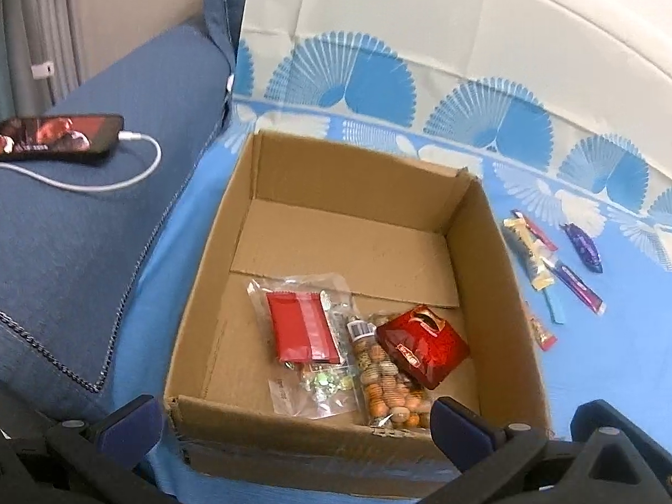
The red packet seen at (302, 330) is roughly 5.2 cm across.
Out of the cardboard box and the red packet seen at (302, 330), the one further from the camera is the cardboard box.
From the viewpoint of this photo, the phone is 34.5 cm away.
